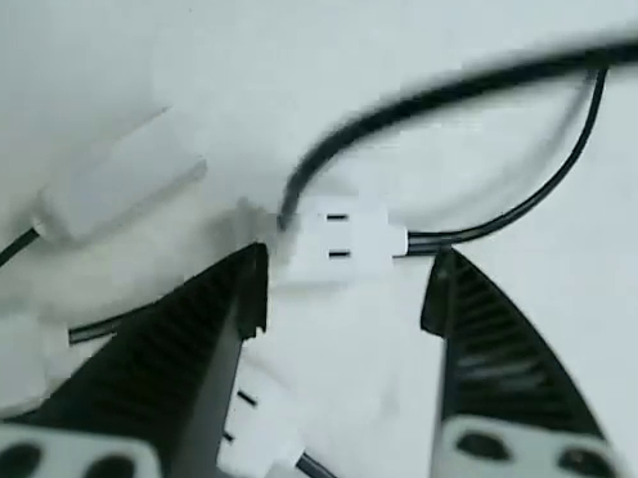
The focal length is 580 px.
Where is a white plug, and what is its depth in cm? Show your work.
Location: (149, 163)
Edge pixels: (34, 227), (186, 142)
Span in the image = sqrt((186 - 34)**2 + (227 - 142)**2) = 174 px
Real span ~ 5.0 cm
Depth = focal length * real span / span in the image = 580 * 5.0 / 174 = 16.7 cm
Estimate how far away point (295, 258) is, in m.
0.177
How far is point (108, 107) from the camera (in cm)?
20.2
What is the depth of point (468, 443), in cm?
7.5
